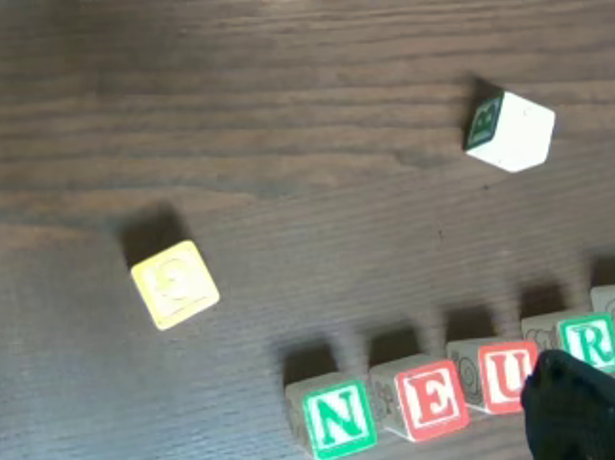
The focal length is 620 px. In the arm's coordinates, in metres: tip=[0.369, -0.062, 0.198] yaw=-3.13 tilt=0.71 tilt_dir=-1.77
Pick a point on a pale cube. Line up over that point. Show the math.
Pale cube: at (515, 122)
Spot straight below the gripper: (140, 340)
Offset right in the picture ≈ 0.182 m
Offset up in the picture ≈ 0.109 m
Picture right, in the arm's axes = (cos(yaw), sin(yaw)) = (cos(-3.13), sin(-3.13)) = (-1.000, -0.012)
Picture up, in the arm's axes = (-sin(yaw), cos(yaw)) = (0.012, -1.000)
Move = offset right × picture right + offset up × picture up = 0.182 × (-1.000, -0.012) + 0.109 × (0.012, -1.000) = (-0.181, -0.111) m
Target = tip + move = (0.369, -0.062) + (-0.181, -0.111) = (0.188, -0.173) m
Length of the move = √((-0.181)² + (-0.111)²) = 0.212 m
Already lined up (within 0.02 m)? 0.212 ≥ 0.02, so no
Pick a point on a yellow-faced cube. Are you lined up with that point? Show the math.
Yellow-faced cube: at (176, 287)
Spot straight below the gripper: (140, 340)
Offset right in the picture ≈ 0.012 m
Offset up in the picture ≈ 0.023 m
Picture right, in the arm's axes = (cos(yaw), sin(yaw)) = (cos(-3.13), sin(-3.13)) = (-1.000, -0.012)
Picture up, in the arm's axes = (-sin(yaw), cos(yaw)) = (0.012, -1.000)
Move = offset right × picture right + offset up × picture up = 0.012 × (-1.000, -0.012) + 0.023 × (0.012, -1.000) = (-0.012, -0.023) m
Target = tip + move = (0.369, -0.062) + (-0.012, -0.023) = (0.357, -0.085) m
Length of the move = √((-0.012)² + (-0.023)²) = 0.026 m
Lined up (within 0.02 m)? 0.026 ≥ 0.02, so no
